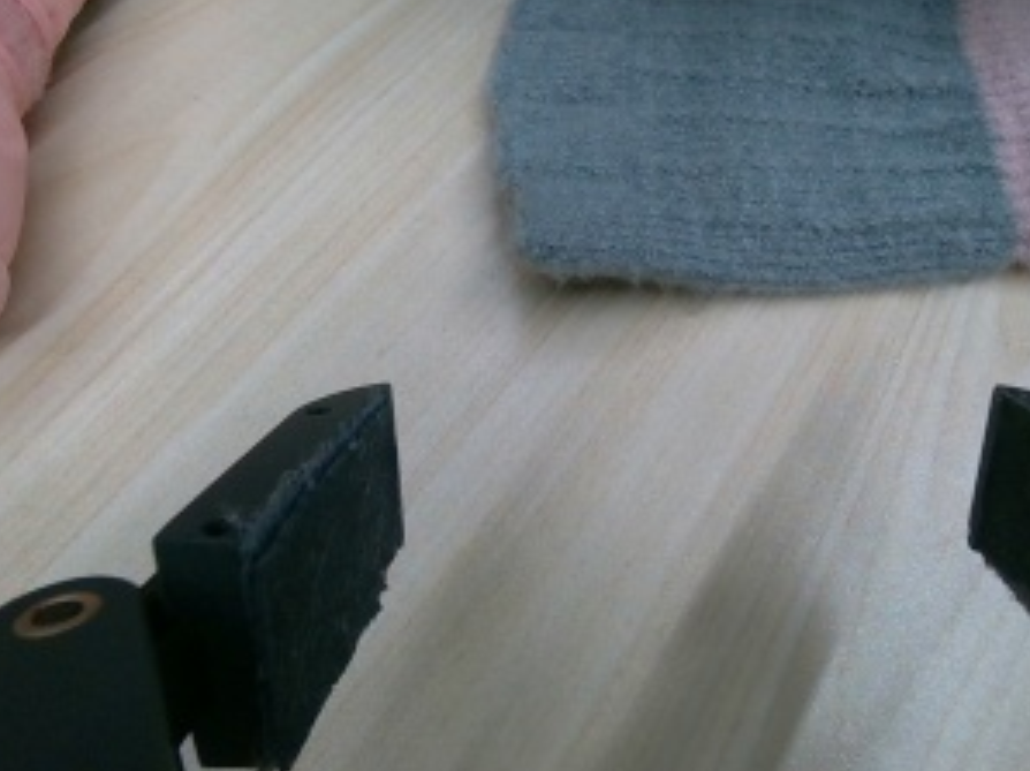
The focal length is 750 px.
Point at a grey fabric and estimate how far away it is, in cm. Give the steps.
Position in the image: (748, 143)
Edges: (495, 127), (986, 127)
Size in pixels = 986 − 495 = 491 px
Real size ≈ 10.0 cm
Depth = focal length × real size ÷ size in pixels = 750 × 10.0 ÷ 491 = 15.3 cm
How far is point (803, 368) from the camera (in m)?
0.142
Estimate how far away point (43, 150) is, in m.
0.148
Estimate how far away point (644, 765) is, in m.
0.112
